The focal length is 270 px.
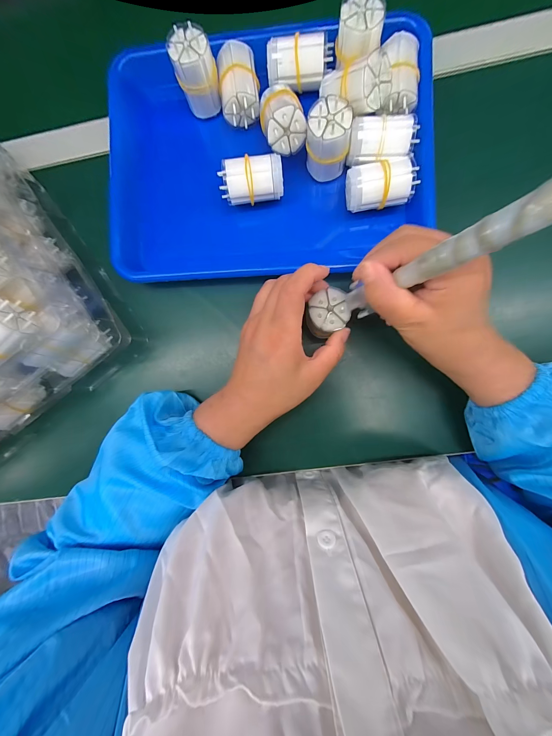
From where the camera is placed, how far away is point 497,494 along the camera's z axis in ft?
0.812

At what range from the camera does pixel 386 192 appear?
0.854ft

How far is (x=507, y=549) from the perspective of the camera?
6.42 inches

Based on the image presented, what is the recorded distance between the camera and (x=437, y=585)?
0.149m

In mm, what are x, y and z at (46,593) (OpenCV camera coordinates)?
(-170, 168, 204)

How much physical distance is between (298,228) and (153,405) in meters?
0.266

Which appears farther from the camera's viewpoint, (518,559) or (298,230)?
(298,230)

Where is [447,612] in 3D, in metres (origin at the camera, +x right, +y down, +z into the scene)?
(0.086, 0.123, 0.138)

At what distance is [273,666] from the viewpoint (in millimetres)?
136

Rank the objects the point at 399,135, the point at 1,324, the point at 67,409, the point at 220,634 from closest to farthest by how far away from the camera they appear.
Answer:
1. the point at 220,634
2. the point at 1,324
3. the point at 399,135
4. the point at 67,409

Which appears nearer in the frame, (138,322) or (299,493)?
(299,493)

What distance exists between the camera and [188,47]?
25.3 cm

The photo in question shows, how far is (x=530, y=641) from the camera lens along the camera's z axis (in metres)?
0.124

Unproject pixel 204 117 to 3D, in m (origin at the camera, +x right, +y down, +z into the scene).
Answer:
(-0.080, -0.281, 0.308)

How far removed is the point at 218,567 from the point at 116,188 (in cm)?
36.9

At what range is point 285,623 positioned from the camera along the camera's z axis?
0.153m

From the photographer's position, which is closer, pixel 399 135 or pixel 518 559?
pixel 518 559

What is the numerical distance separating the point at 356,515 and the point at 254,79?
16.47 inches

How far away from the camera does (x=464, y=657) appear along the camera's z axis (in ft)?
0.405

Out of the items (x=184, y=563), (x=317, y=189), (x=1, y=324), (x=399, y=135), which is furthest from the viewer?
(x=317, y=189)

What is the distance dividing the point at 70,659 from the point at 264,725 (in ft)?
0.405

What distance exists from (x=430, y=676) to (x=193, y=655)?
0.114m

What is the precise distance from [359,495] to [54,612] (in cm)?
22.6
